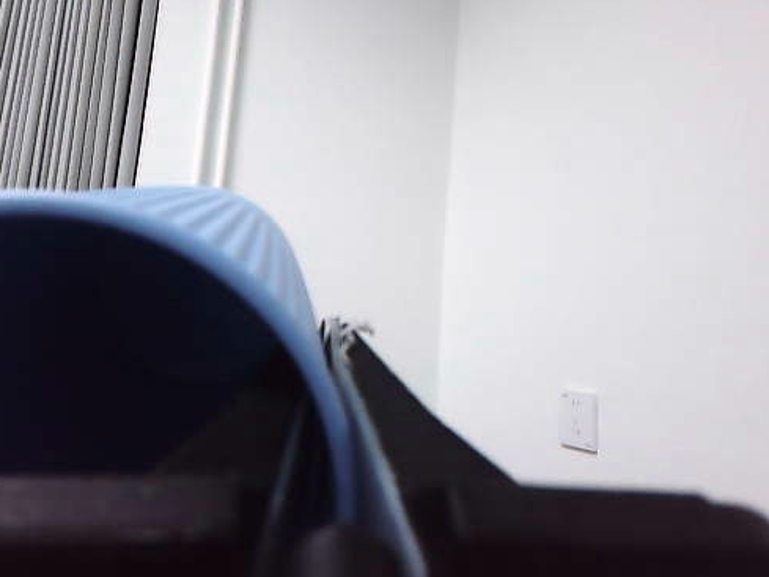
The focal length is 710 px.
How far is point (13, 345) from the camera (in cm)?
15.5
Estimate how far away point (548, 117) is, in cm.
137.4
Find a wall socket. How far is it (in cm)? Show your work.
Location: (579, 420)
Edge pixels: (578, 389), (578, 450)
Size in the image = 450 - 389 = 61 px
Physical size ~ 9.9 cm
Depth = focal length * physical size / size in the image = 710 * 9.9 / 61 = 115.2 cm
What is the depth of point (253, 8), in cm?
156.6
